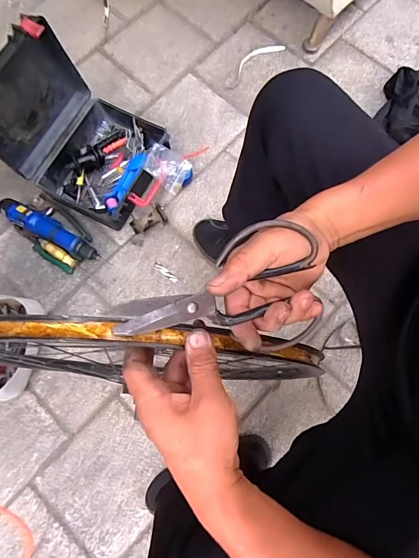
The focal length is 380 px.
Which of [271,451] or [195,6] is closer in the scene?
[271,451]

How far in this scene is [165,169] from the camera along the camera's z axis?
3.012 ft

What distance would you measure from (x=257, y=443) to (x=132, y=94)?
0.954m

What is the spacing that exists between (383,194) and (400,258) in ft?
0.658

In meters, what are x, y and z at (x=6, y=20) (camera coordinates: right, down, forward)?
(-0.568, -0.732, 1.115)

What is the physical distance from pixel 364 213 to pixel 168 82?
0.897m

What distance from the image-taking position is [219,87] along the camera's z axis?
1.061m

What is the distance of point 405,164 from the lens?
13.79 inches

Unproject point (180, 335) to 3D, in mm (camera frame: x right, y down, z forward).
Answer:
(-26, 54, 370)

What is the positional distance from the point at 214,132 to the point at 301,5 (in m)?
0.465

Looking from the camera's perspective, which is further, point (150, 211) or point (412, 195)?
point (150, 211)

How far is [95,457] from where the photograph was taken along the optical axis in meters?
0.847

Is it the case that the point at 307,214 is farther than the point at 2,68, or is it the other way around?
the point at 2,68

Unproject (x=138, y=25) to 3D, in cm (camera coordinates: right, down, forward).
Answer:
(-19.4, -71.0, 107.5)

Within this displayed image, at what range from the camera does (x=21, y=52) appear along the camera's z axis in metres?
0.832

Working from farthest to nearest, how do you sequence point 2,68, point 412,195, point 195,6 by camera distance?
point 195,6 > point 2,68 > point 412,195

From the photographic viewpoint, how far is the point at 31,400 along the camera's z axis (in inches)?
34.90

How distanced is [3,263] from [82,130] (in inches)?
15.13

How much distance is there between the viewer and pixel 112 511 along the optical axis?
815 mm

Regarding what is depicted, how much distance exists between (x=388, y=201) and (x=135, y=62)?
94.9 cm

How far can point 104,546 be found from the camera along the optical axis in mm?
798

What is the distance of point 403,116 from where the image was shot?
96.1 centimetres

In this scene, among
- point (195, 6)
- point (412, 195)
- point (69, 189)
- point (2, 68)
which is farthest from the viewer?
point (195, 6)
